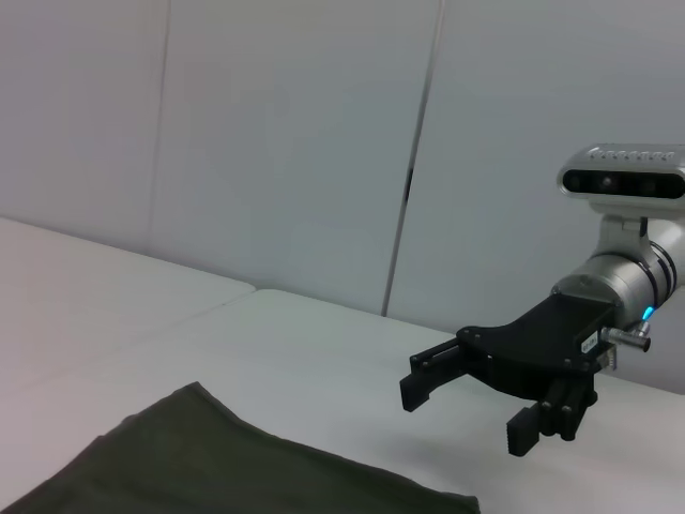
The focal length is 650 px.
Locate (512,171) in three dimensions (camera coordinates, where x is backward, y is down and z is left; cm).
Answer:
(-78.2, -10.6, -21.1)

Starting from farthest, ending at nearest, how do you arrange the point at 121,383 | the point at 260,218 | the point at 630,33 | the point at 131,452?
the point at 260,218 > the point at 630,33 > the point at 121,383 > the point at 131,452

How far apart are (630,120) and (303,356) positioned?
44.5 centimetres

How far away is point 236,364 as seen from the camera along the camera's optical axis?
626 mm

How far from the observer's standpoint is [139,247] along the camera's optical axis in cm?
98.4

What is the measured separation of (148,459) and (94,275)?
45.0cm

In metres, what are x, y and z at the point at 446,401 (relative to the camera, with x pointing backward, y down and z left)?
(-0.622, 0.134, -0.106)

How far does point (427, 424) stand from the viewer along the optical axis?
1.854ft

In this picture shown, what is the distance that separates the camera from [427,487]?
46.3 cm

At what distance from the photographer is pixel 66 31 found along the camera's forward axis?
950 millimetres

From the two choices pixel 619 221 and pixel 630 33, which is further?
pixel 630 33

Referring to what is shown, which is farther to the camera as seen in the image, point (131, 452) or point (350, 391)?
point (350, 391)

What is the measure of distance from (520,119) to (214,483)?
0.55 meters

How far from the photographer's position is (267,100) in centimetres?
87.4

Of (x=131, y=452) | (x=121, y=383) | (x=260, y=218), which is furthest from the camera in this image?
(x=260, y=218)

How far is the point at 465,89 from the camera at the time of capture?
2.572 ft

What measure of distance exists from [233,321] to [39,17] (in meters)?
0.57

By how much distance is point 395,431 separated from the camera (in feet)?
1.78

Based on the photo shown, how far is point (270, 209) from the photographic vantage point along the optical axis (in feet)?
2.95

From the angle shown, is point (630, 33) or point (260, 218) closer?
point (630, 33)

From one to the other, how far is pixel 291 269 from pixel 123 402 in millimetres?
413

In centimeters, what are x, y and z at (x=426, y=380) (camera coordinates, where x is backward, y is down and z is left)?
(-43.5, 8.0, -6.1)

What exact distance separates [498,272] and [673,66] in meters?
0.29
